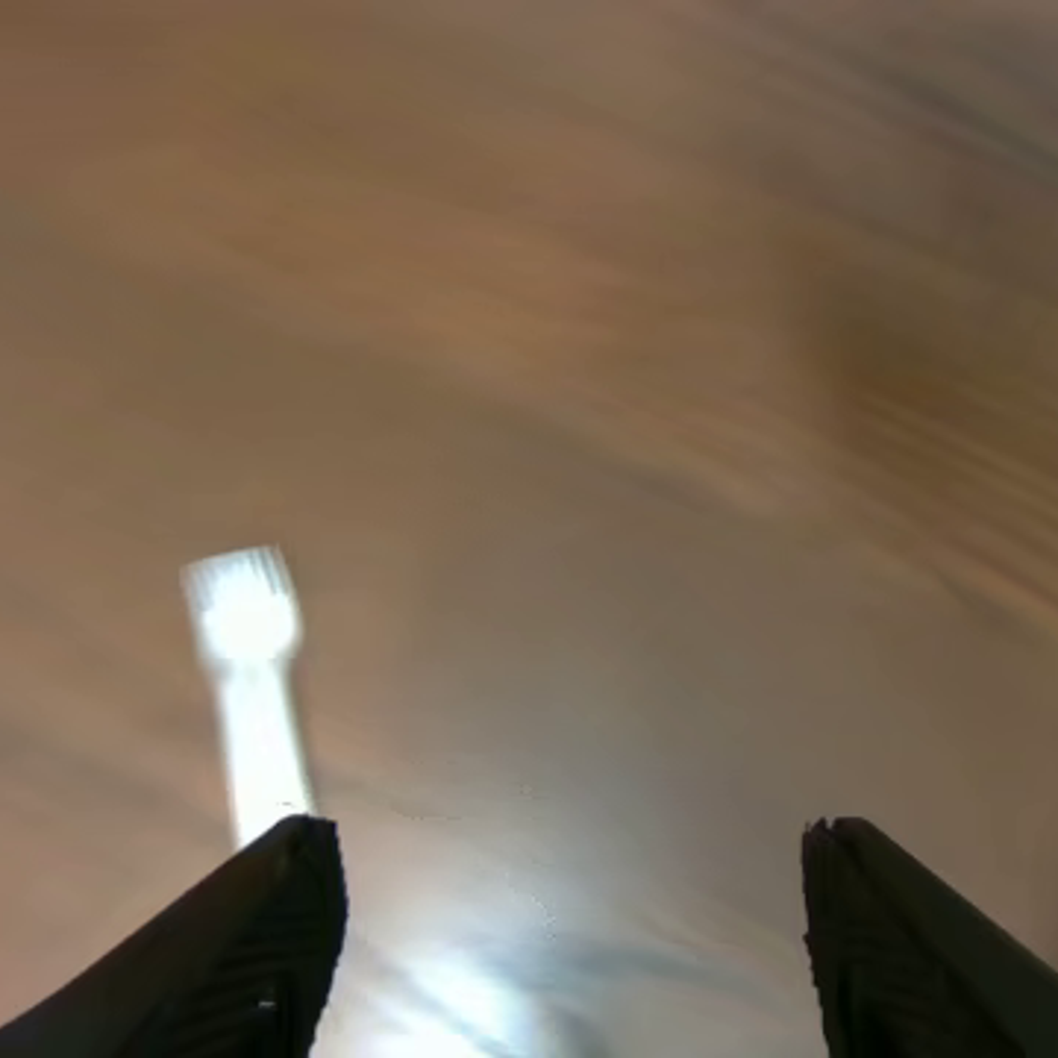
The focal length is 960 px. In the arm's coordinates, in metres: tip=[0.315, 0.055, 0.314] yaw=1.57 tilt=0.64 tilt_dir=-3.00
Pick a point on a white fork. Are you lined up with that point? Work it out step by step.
White fork: pixel (239, 586)
Going straight down, the gripper lands at: (635, 745)
Error right in the picture ~ -0.186 m
Error up in the picture ~ 0.070 m
Picture right, in the arm's axes = (cos(yaw), sin(yaw)) = (cos(1.57), sin(1.57)) = (0.001, 1.000)
Picture up, in the arm's axes = (-sin(yaw), cos(yaw)) = (-1.000, 0.001)
Move = error right * picture right + error up * picture up = -0.186 * (0.001, 1.000) + 0.070 * (-1.000, 0.001) = (-0.070, -0.186) m
New position = tip + move = (0.315, 0.055) + (-0.070, -0.186) = (0.245, -0.131) m
Length of the move = sqrt((-0.070)**2 + (-0.186)**2) = 0.199 m
Lined up (within 0.02 m)? 0.199 >= 0.02, so no
